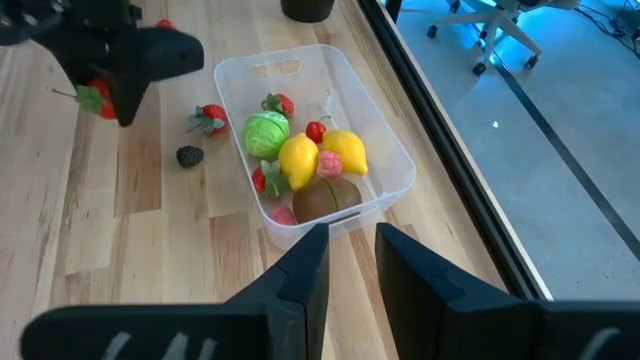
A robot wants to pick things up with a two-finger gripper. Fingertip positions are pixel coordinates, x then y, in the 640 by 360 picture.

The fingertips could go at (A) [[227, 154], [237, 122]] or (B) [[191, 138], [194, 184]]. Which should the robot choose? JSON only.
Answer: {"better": "B", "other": "misses"}

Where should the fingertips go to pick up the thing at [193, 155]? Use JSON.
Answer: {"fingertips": [[159, 171], [222, 147]]}

